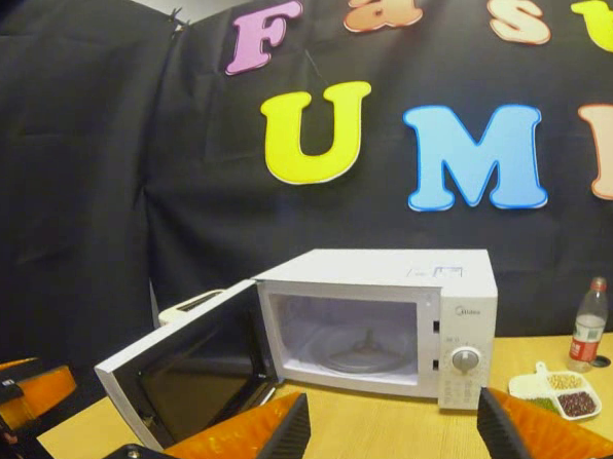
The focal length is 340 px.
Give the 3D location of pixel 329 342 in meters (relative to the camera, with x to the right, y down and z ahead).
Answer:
(0.037, 0.244, 0.599)

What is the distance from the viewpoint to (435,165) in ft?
2.46

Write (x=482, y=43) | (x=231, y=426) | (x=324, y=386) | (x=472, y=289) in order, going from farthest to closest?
(x=482, y=43)
(x=324, y=386)
(x=472, y=289)
(x=231, y=426)

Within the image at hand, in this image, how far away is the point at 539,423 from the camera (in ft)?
0.26

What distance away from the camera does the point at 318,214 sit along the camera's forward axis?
0.87 metres

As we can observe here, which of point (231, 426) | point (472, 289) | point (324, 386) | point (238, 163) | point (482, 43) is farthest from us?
point (238, 163)

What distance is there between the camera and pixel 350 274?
1.812ft

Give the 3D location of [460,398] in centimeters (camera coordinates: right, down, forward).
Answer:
(22.4, 29.8, 40.5)

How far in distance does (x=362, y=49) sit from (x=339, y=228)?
589 millimetres

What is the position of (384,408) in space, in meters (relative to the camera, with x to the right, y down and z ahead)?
(0.111, 0.329, 0.453)

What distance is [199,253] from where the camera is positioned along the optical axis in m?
1.02

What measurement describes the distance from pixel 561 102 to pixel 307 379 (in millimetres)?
944

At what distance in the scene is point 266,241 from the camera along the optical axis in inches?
36.70

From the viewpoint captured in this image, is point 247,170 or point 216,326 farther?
point 247,170

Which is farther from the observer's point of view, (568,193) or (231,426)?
(568,193)

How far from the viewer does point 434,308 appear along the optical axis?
0.44 metres

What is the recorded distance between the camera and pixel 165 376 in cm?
30.2

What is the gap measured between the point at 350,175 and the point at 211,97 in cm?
59.5

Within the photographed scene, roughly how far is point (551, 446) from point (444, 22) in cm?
105.2

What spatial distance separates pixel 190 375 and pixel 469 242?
0.67 metres

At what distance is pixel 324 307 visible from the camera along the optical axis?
23.79 inches

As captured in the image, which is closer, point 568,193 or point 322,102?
point 568,193

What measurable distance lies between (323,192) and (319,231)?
0.12m
